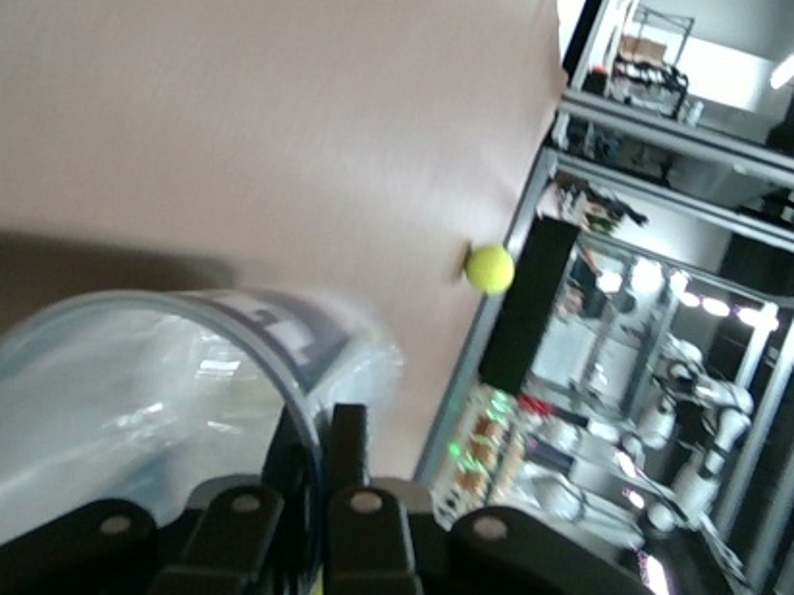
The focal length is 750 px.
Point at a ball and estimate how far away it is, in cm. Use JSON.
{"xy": [490, 266], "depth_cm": 102.0}
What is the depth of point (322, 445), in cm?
14.4
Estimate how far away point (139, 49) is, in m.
0.212
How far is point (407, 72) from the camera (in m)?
0.468
